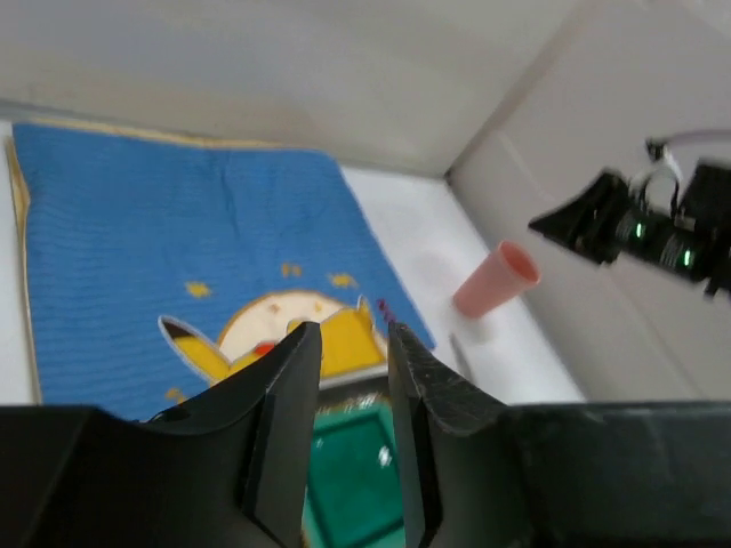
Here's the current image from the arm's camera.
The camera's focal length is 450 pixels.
Find the distance between the spot at (x=103, y=384) and the camera. Answer in a sentence. The camera is 397 mm from the spot at (x=103, y=384).
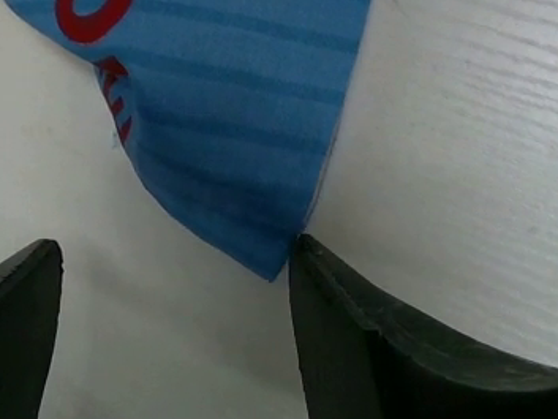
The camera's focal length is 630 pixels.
Find the distance between the spot at (x=78, y=381) and the camera. Answer in a sentence. The camera is 174 mm from the spot at (x=78, y=381).
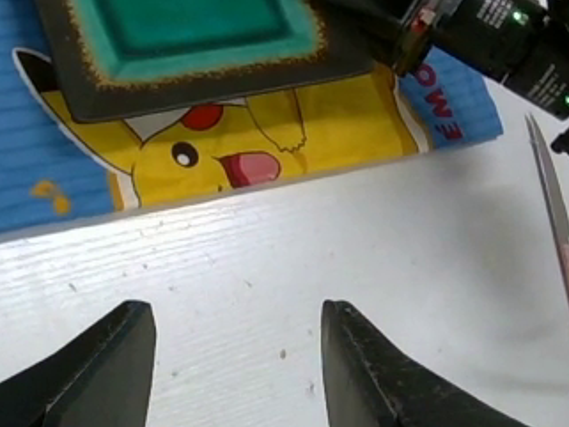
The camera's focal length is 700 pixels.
Find the distance between the spot at (x=422, y=241) and the camera. Answer in a sentence. The camera is 499 mm from the spot at (x=422, y=241).
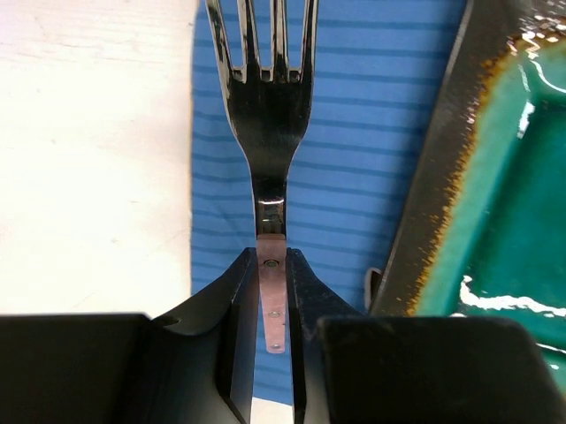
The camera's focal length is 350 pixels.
Find the distance between the spot at (x=388, y=68) and the camera. Answer in a sentence. The camera is 158 mm from the spot at (x=388, y=68).
